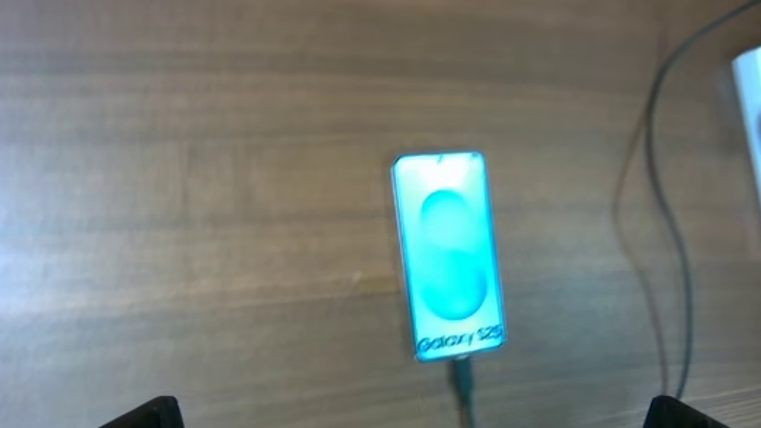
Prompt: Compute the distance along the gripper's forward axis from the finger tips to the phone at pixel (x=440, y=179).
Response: 257 millimeters

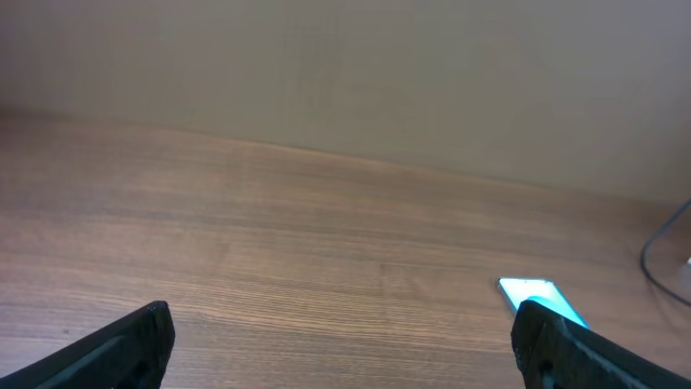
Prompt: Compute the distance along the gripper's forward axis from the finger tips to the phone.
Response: 225 millimeters

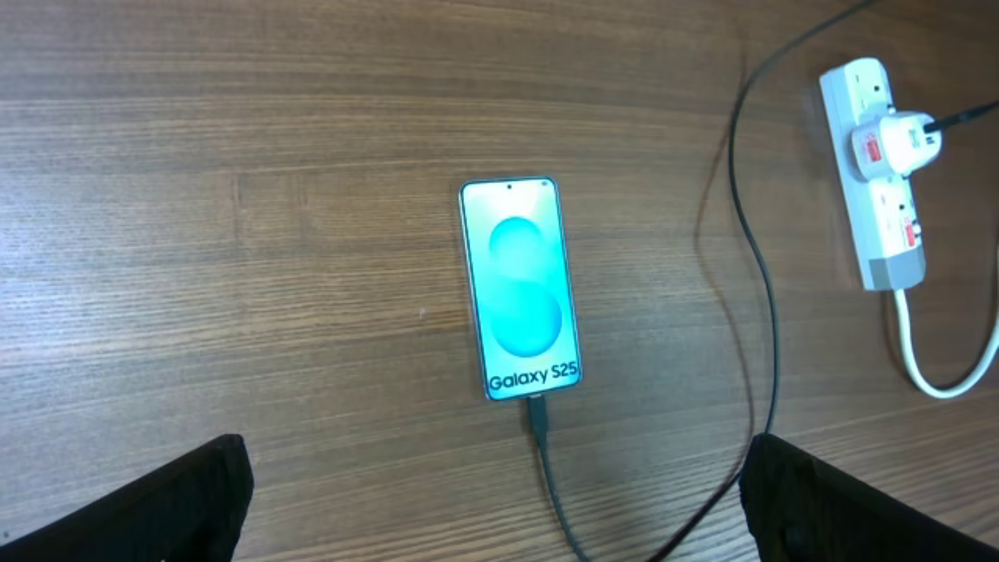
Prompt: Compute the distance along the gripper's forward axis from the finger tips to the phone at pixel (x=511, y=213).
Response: 257 millimeters

